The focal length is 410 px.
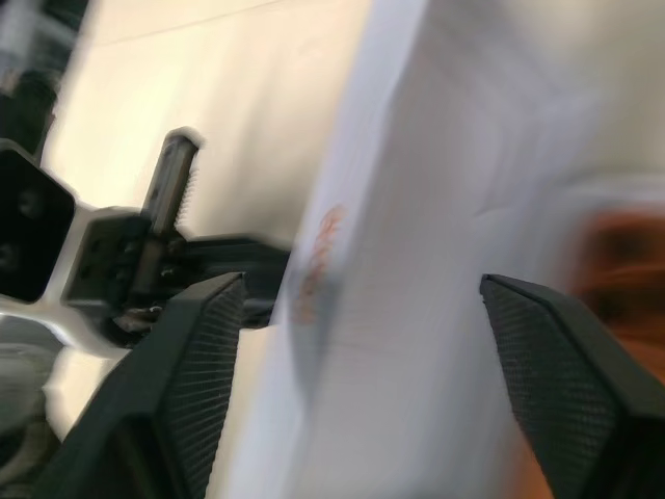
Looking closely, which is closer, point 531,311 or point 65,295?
point 531,311

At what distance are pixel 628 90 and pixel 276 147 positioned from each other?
18.0 centimetres

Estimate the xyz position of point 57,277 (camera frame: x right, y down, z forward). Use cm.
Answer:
(-10.0, 1.0, 15.1)

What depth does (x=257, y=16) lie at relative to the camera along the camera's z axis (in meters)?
0.305

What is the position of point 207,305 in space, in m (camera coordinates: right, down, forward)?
(-0.022, 0.010, 0.077)

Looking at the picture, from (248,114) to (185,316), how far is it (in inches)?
9.42

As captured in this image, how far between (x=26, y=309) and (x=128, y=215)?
0.048 meters

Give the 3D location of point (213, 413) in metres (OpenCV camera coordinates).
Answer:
(-0.021, 0.030, 0.075)

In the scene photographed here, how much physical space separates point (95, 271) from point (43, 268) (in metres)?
0.018

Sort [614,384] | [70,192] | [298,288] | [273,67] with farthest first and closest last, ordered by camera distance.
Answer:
[273,67] → [70,192] → [298,288] → [614,384]

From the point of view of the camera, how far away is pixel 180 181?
16.5 centimetres

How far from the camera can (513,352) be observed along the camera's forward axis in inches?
3.41

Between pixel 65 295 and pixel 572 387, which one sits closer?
pixel 572 387

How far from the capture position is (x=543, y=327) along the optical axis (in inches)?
2.92

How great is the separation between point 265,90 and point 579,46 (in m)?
0.188

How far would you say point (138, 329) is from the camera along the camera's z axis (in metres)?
0.159

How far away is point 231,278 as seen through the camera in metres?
0.095

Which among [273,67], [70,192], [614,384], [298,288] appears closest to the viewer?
[614,384]

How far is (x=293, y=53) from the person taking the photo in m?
0.268

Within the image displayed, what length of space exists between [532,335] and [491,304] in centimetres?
2.1

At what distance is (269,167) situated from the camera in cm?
25.9

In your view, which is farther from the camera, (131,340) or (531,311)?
(131,340)

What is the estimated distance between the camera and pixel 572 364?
66 mm
